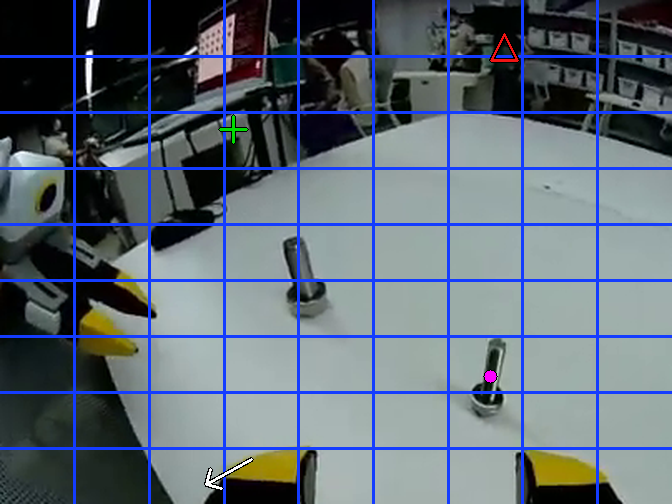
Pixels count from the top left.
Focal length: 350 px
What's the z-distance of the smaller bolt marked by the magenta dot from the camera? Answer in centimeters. 17.4cm
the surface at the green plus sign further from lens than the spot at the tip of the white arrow yes
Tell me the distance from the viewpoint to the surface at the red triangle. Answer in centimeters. 358.1cm
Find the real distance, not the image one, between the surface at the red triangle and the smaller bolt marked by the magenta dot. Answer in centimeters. 480.1cm
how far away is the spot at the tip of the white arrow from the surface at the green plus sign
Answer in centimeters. 238.1cm
